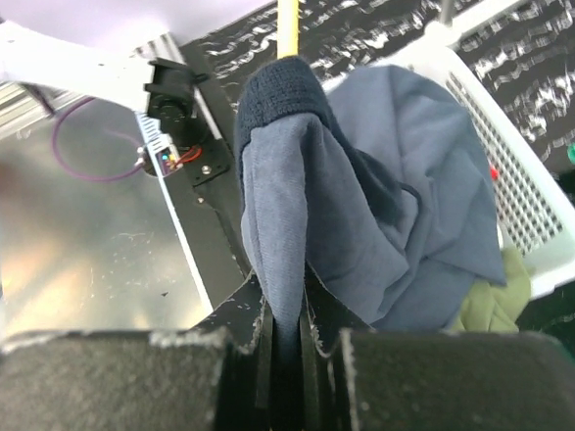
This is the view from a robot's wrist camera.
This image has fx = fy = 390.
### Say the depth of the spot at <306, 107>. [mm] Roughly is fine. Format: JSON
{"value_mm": 92}

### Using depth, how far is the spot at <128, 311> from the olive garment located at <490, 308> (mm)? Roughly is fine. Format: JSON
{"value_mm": 478}

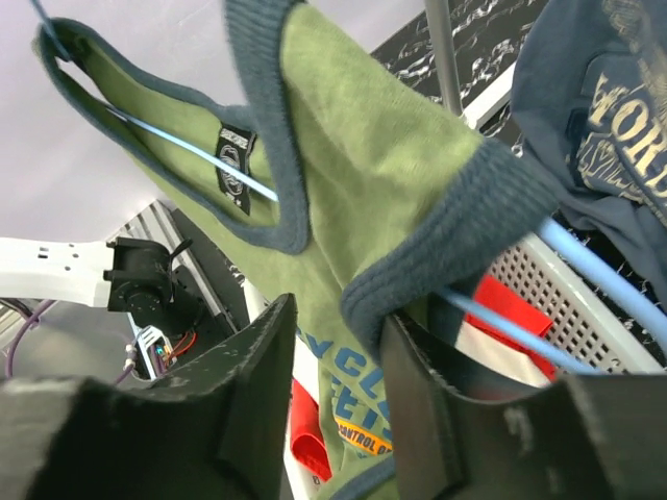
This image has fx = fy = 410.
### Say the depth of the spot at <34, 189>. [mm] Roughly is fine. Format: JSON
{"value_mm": 658}

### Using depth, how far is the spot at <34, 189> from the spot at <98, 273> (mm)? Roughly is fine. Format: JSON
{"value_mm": 343}

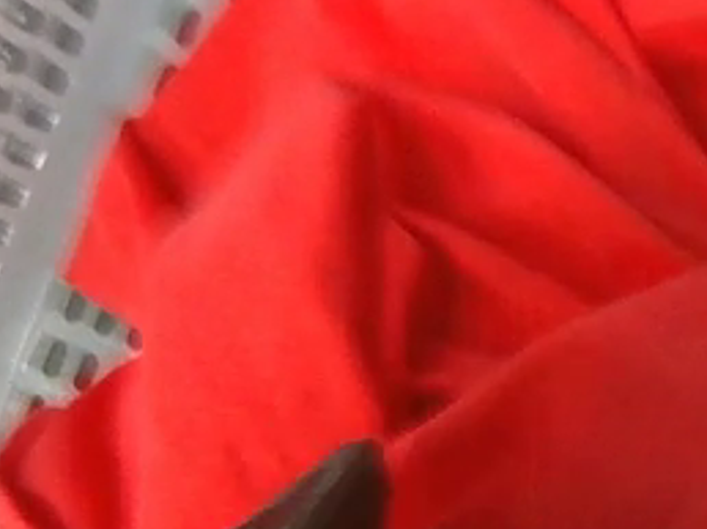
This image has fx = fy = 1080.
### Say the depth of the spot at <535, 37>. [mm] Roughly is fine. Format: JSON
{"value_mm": 215}

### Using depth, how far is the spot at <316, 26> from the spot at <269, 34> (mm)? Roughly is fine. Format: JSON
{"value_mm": 18}

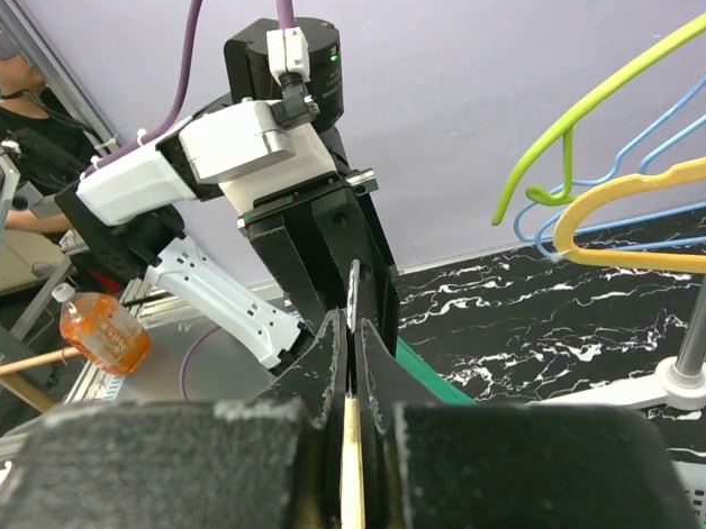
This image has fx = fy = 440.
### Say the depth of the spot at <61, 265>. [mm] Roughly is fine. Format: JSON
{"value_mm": 2691}

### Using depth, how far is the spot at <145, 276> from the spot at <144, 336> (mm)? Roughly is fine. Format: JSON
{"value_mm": 419}

